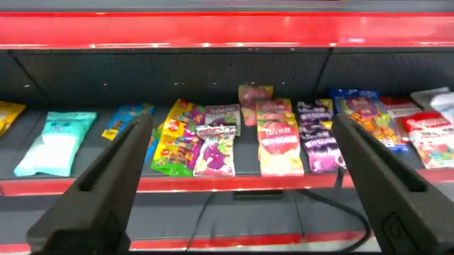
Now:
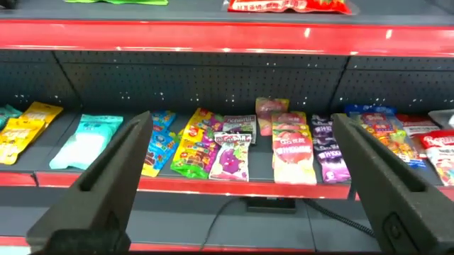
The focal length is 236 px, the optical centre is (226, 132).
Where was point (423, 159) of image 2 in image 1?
[406, 143]
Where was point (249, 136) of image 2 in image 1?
[233, 128]
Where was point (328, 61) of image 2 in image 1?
hidden
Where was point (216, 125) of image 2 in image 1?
[198, 117]
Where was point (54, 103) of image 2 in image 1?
[15, 99]
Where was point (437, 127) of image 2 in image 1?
[419, 108]
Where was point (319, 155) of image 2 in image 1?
[306, 144]
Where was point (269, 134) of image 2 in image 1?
[254, 124]
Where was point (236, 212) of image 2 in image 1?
[224, 202]
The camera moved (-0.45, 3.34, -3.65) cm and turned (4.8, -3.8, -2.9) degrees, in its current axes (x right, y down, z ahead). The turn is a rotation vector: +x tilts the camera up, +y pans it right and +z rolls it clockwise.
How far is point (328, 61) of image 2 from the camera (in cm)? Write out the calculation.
Match in image 1: hidden, so can't triangulate
Depth by eye ≈ 68.1 cm
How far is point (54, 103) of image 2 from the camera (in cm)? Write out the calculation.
Match in image 1: (15, 99)
Lens distortion: small
Without the rotation = (15, 99) rotated by (-4.8, 3.8, 2.9) degrees = (45, 111)
Disparity in x = 45 − 54 = -9 px, too small to triangulate
Depth by eye ≈ 81.6 cm
